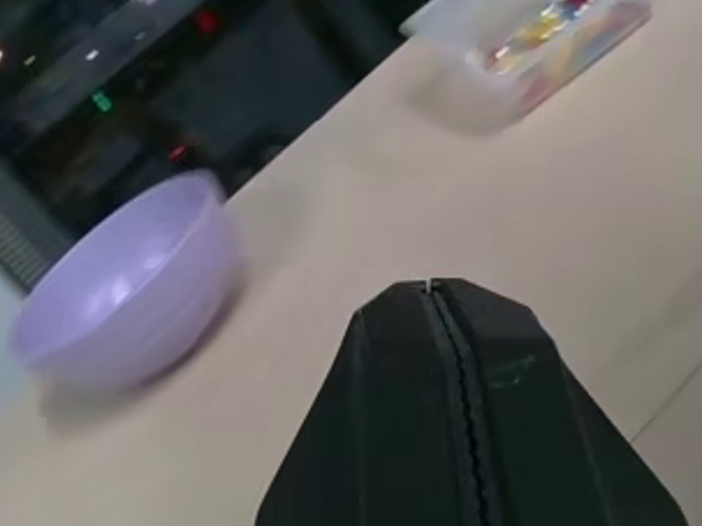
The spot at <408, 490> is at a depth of 64mm.
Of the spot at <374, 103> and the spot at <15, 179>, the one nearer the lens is the spot at <374, 103>.
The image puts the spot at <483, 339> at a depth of 79mm.
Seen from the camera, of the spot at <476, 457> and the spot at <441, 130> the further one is the spot at <441, 130>.
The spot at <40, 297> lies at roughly 459mm from the camera.
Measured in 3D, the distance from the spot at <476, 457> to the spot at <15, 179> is 709mm.
